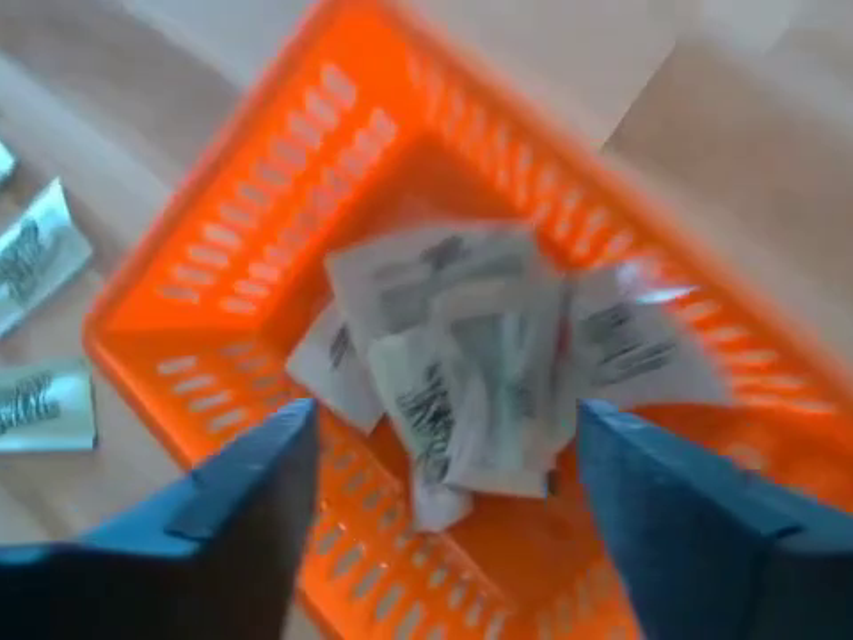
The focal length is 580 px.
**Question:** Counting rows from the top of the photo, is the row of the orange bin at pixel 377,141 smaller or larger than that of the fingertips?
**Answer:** smaller

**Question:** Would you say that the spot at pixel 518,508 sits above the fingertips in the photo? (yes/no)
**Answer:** no

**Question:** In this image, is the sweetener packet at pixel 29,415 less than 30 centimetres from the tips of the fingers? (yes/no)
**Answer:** yes

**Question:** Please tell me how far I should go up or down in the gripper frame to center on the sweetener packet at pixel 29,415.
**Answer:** 5.7 centimetres down

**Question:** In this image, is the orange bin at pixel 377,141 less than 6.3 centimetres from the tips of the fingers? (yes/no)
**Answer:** no

